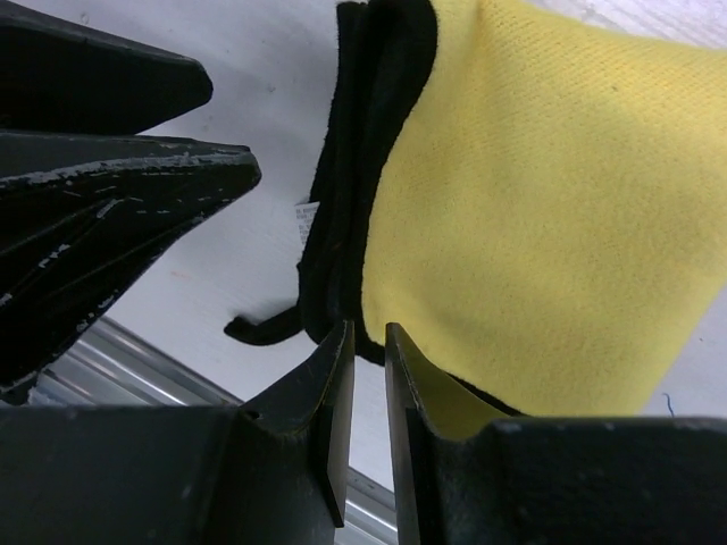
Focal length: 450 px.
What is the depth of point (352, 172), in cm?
16.2
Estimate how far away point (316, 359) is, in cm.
10.7
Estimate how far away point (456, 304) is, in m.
0.181
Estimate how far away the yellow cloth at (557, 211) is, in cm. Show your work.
True size ≈ 13.5 cm
Edge pixels: (509, 403), (603, 31)
Size in the image = √((603 − 509)² + (403 − 31)²) = 384 px
Depth = focal length × true size / size in the image = 450 × 13.5 / 384 = 15.8 cm
